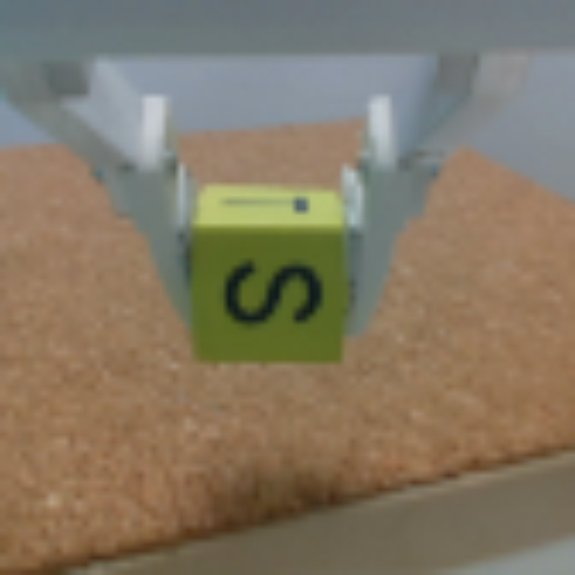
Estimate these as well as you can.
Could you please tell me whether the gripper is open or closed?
Closed around an object.

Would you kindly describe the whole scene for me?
A pair of pale gripper fingers holds a yellow-green block with dark markings on its faces. Beneath it is a brown, speckled surface that looks like cork, with plain greyish areas beyond its edges.

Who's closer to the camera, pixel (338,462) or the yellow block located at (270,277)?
yellow block located at (270,277)

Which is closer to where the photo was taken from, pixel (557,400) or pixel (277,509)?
pixel (277,509)

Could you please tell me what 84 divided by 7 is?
84 divided by 7 is 12.

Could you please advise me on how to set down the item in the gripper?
Lower it gently until it rests flat on the surface, then open the fingers slowly.

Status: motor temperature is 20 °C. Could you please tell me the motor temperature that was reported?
The reported motor temperature is 20 °C.

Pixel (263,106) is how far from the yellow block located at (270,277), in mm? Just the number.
814

